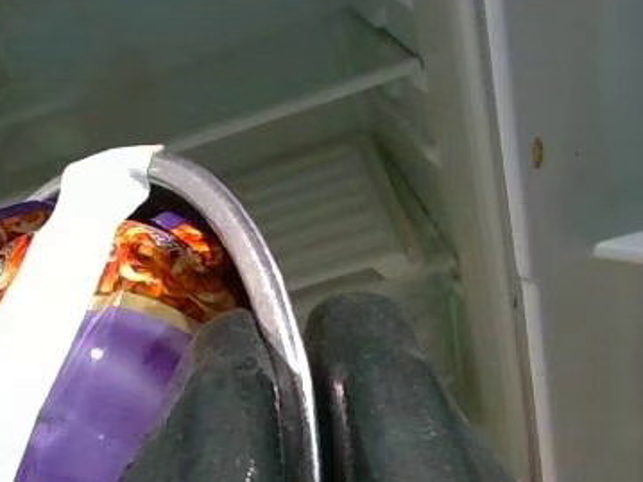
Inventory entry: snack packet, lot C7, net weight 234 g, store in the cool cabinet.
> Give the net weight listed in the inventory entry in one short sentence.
The listed net weight is 234 g.
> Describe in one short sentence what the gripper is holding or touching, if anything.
The gripper's dark fingers are on either side of a shiny metal rim.
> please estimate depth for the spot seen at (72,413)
About 11 centimeters.
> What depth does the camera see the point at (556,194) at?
About 37 centimeters.
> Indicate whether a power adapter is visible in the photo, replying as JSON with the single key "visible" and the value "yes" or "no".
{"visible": "no"}
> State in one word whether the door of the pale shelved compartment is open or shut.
Open
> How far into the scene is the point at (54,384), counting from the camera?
About 11 centimeters.
